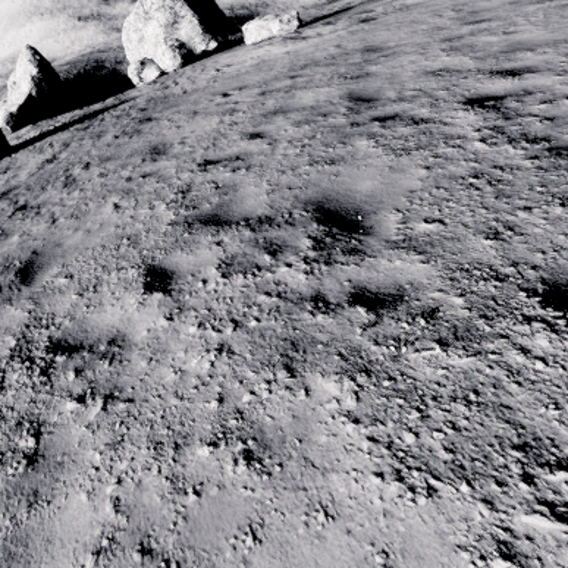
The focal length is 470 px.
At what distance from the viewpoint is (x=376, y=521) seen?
2328 mm

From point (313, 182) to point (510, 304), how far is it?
3.04 metres

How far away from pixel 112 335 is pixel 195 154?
479 centimetres

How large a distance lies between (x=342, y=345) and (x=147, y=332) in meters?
1.78

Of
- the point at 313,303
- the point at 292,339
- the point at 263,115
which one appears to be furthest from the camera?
the point at 263,115

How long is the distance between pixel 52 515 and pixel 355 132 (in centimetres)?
565

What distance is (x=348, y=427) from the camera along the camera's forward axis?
2771mm

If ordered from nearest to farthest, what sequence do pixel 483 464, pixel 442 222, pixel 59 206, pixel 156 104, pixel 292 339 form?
pixel 483 464, pixel 292 339, pixel 442 222, pixel 59 206, pixel 156 104

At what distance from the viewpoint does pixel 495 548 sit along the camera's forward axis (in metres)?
2.11

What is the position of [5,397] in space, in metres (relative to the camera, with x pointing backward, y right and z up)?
(-3.97, -2.32, -0.92)

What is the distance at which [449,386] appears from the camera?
9.16 feet

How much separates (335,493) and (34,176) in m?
11.2

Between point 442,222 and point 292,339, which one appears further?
point 442,222

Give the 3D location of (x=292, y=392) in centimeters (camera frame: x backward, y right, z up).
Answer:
(-310, 5, -68)

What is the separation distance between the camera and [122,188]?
7884 mm

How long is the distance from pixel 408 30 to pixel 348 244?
9.66 m

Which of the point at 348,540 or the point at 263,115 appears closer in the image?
the point at 348,540

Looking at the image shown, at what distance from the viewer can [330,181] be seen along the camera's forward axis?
217 inches

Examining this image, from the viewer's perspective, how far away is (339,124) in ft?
23.3

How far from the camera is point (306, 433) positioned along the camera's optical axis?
2.82m

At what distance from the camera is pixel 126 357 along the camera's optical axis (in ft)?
12.8

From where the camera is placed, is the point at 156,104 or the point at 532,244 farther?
the point at 156,104

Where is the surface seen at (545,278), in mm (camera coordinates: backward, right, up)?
(-3241, 1780, 54)
